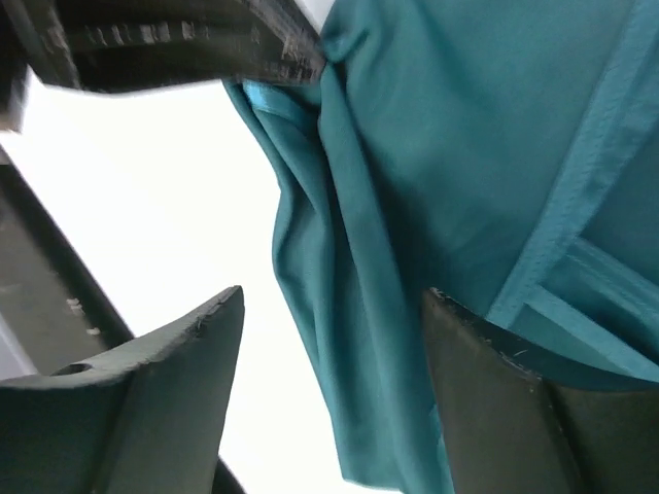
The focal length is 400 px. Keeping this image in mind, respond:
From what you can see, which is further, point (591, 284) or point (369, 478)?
point (369, 478)

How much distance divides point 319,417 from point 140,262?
0.15 m

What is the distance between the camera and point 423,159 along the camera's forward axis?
0.16 m

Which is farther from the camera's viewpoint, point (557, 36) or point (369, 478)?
point (369, 478)

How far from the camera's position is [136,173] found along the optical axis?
0.26 m

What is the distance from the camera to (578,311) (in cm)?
15.0

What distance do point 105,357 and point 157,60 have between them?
0.333 ft

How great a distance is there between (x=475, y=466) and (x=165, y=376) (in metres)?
0.07

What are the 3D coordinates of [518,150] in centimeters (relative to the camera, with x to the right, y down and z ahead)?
(7.0, -3.5, 14.8)

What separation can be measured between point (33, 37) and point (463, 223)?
0.15 meters

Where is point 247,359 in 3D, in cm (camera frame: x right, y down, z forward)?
(-4.9, 7.0, 24.6)

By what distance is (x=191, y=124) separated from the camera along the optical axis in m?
0.23

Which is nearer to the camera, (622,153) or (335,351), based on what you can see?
(622,153)

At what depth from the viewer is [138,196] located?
0.26 m

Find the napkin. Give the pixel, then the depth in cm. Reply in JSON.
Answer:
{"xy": [443, 154], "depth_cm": 15.9}

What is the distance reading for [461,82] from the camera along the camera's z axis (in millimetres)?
153

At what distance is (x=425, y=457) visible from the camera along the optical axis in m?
0.19

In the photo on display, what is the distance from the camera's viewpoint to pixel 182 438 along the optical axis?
0.09 meters
